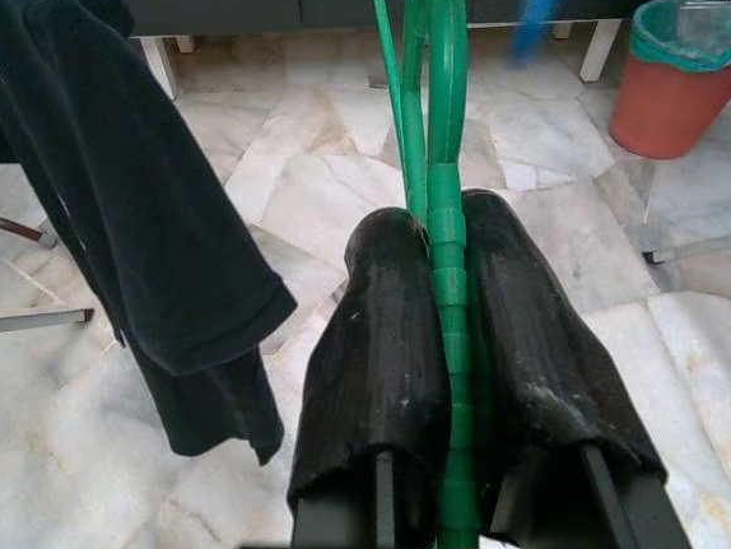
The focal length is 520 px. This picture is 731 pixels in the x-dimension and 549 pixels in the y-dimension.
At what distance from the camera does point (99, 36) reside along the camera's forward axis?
0.200 meters

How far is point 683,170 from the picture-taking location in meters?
1.139

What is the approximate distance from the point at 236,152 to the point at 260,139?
0.069 m

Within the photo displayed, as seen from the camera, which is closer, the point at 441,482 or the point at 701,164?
the point at 441,482

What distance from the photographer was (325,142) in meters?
1.222

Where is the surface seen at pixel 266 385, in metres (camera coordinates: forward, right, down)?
(0.470, -0.091, 0.101)

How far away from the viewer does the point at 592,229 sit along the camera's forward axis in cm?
102.8

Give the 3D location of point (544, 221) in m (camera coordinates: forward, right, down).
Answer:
(1.045, 0.367, -0.111)

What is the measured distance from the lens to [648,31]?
106.0 centimetres

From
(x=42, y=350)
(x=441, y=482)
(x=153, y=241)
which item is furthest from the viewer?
(x=42, y=350)

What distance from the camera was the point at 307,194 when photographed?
3.646 feet

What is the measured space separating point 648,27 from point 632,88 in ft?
0.410

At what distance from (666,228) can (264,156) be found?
88.4 centimetres

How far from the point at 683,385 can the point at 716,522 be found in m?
0.204

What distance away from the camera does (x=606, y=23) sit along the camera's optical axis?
1245 millimetres

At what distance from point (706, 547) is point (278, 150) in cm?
106.4

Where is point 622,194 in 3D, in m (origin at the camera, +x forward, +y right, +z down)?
(1.093, 0.553, -0.174)

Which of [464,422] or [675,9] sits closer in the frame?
[464,422]

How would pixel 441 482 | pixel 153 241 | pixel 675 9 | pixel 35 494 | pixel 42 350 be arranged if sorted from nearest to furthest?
pixel 441 482
pixel 153 241
pixel 35 494
pixel 42 350
pixel 675 9

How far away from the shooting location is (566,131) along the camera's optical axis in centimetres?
122.9

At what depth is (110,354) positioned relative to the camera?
88.2 cm

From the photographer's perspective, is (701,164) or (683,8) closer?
(683,8)

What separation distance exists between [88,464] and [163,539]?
17.3 centimetres
